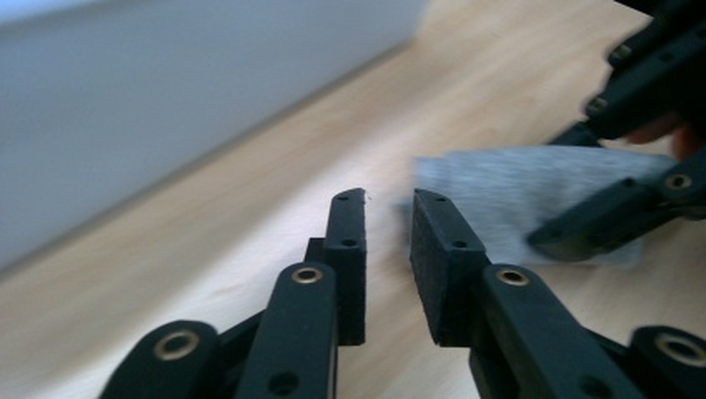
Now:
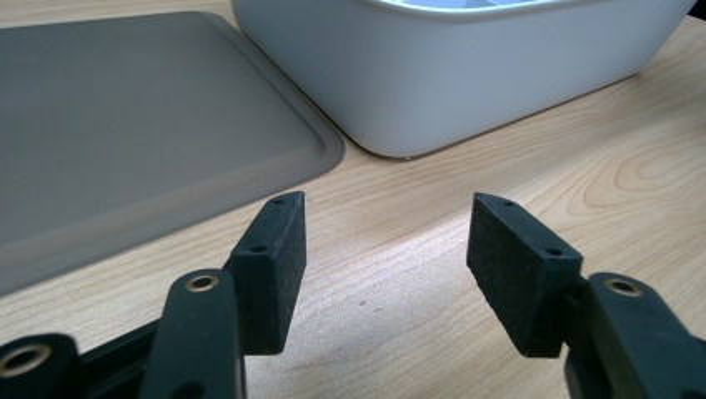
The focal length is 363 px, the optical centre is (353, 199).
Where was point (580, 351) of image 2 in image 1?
on the gripper
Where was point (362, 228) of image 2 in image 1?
out of view
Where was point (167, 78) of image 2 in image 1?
out of view
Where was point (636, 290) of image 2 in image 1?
on the gripper
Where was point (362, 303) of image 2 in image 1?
out of view
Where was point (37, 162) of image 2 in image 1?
out of view
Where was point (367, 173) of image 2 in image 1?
out of view
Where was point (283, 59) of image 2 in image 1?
out of view
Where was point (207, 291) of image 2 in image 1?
on the gripper
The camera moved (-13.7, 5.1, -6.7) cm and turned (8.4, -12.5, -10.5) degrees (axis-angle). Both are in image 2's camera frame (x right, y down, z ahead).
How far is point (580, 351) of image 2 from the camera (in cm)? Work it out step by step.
Same point in image 1: it moves with the camera, so can't triangulate
Estimated depth ≈ 6.5 cm
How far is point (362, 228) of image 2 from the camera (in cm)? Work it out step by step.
Same point in image 1: out of view, so can't triangulate
Estimated depth ≈ 16.3 cm
